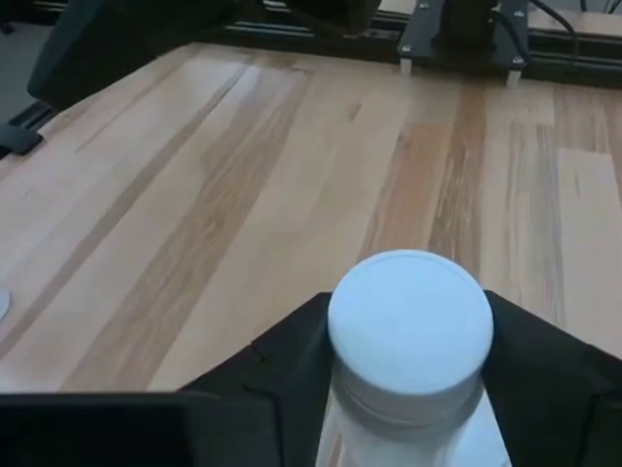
> Which way, and how far, should the hand shift sideways to be centered on the cap at pixel (344, 402) in cm?
1.5 cm left
> the depth at the white pill bottle at pixel (408, 326) in cm?
Around 8.9 cm
